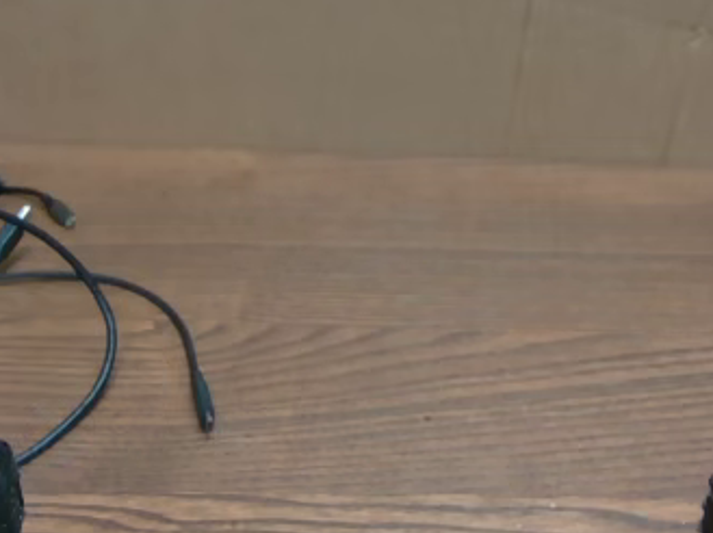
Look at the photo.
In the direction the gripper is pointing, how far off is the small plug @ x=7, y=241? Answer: 12.8 in
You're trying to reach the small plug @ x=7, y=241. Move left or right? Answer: left
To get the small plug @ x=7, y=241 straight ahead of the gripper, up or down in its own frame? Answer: down
